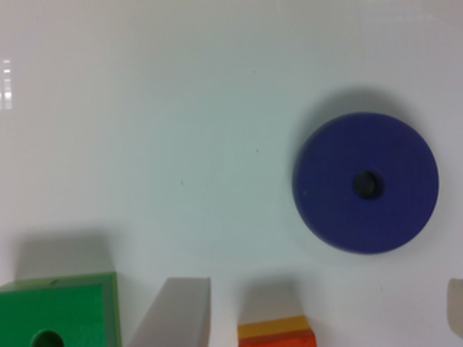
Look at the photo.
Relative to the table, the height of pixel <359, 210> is 1.7 centimetres.
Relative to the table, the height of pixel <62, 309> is 3.0 centimetres.
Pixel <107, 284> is 1.7 centimetres above the table.
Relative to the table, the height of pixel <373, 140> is 1.7 centimetres.
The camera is 25.7 centimetres above the table.
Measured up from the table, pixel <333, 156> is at 1.7 centimetres.
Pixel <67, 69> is 0.0 centimetres above the table.
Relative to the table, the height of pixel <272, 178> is 0.0 centimetres.
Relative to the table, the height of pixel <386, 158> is 1.7 centimetres.
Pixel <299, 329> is 1.9 centimetres above the table.
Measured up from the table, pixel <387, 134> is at 1.7 centimetres.
